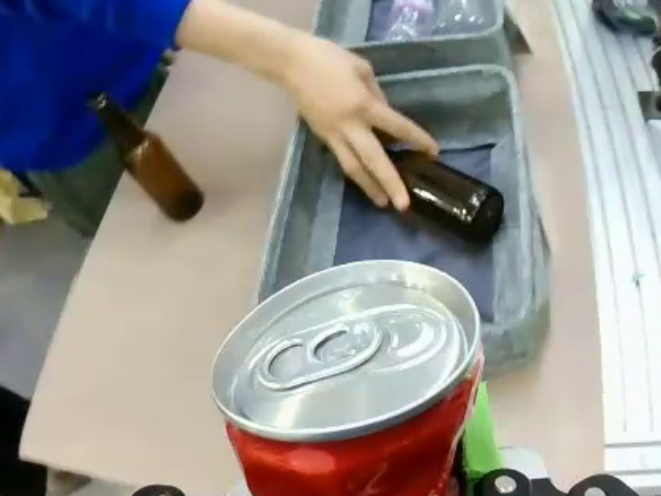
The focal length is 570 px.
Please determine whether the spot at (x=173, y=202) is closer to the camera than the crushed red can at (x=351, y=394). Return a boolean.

False

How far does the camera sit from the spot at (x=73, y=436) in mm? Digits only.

544

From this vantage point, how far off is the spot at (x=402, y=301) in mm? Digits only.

117

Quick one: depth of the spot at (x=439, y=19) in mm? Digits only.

674

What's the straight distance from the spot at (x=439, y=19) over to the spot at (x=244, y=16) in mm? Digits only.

276

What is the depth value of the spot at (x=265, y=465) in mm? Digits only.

95

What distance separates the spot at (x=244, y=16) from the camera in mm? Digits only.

520

